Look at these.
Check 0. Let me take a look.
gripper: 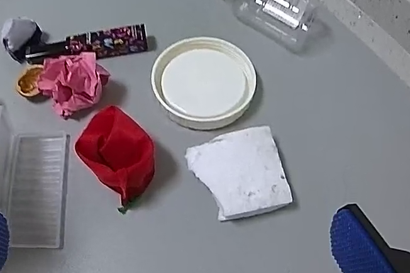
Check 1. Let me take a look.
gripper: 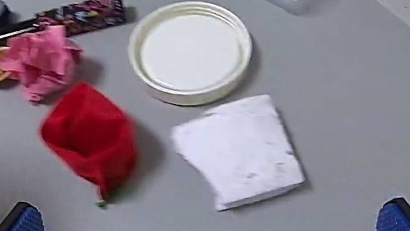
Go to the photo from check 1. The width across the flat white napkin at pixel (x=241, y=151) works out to 6.4 centimetres.
